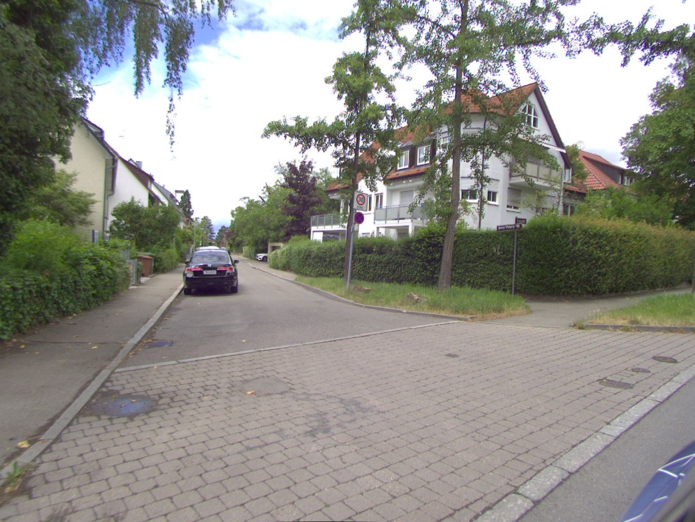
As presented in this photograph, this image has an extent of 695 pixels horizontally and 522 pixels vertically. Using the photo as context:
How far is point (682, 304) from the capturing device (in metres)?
10.3

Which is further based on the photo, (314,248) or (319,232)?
(319,232)

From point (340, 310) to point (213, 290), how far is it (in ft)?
23.1

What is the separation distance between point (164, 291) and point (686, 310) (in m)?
14.4

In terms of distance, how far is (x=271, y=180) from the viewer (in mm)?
56273

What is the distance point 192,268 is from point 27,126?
8.33 meters

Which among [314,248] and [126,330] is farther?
[314,248]

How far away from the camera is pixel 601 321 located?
30.8 feet

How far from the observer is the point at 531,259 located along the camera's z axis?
50.2ft

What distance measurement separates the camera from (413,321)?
947 cm

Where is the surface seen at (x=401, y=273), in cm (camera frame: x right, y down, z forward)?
(233, 52, 1902)

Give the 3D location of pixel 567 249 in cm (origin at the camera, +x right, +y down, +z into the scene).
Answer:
(736, -39, 1488)

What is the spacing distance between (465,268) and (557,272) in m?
3.09

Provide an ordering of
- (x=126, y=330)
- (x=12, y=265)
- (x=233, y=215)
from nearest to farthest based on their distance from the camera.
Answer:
(x=12, y=265) → (x=126, y=330) → (x=233, y=215)

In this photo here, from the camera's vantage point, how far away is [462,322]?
375 inches

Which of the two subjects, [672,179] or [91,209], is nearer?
[91,209]

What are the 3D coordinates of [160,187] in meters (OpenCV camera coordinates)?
(-28.22, -10.67, 63.54)

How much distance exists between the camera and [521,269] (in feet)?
50.9

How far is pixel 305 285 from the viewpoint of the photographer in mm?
19002

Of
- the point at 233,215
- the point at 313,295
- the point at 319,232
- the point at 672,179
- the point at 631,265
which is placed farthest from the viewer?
the point at 233,215

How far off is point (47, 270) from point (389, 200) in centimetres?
2575

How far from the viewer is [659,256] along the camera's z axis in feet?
59.4

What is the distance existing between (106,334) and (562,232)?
45.9ft
